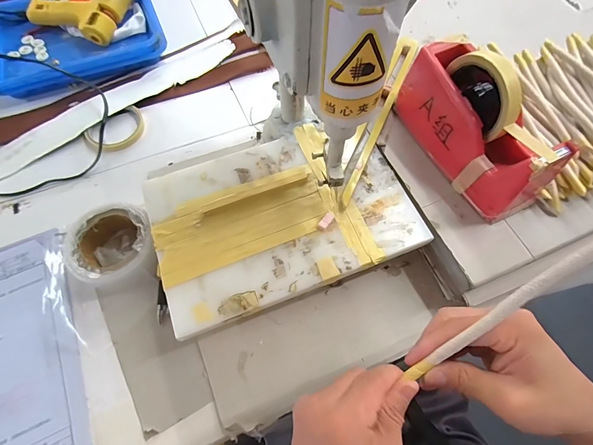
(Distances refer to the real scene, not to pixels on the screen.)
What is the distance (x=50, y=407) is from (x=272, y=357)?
241 millimetres

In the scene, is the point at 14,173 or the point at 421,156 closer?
the point at 421,156

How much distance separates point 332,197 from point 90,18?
0.507 meters

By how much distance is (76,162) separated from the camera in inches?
19.34

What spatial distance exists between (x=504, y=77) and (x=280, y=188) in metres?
0.252

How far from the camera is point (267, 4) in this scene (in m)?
0.218

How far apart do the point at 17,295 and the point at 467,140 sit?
22.01 inches

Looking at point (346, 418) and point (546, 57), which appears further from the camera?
point (546, 57)

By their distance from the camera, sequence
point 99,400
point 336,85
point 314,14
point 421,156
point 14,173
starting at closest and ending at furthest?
1. point 314,14
2. point 336,85
3. point 99,400
4. point 421,156
5. point 14,173

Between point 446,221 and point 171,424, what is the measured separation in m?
0.376

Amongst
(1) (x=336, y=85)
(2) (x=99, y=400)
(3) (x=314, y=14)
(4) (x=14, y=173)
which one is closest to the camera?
(3) (x=314, y=14)

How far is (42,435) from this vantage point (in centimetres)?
34.9

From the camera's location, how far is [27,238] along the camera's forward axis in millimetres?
439

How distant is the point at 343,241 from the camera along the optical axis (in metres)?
0.379

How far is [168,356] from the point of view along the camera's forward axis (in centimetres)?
38.3

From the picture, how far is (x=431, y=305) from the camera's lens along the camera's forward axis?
411 millimetres

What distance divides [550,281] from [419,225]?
175 millimetres

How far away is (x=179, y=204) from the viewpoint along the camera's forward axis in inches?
15.73

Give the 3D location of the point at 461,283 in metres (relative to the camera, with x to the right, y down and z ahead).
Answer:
(0.185, 0.068, 0.375)

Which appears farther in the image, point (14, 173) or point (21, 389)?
point (14, 173)

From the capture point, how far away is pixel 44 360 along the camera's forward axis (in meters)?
0.377

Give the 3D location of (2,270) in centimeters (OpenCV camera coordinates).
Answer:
(-37.1, 6.0, 42.2)

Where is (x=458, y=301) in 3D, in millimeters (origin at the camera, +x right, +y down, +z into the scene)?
(191, 93, 395)
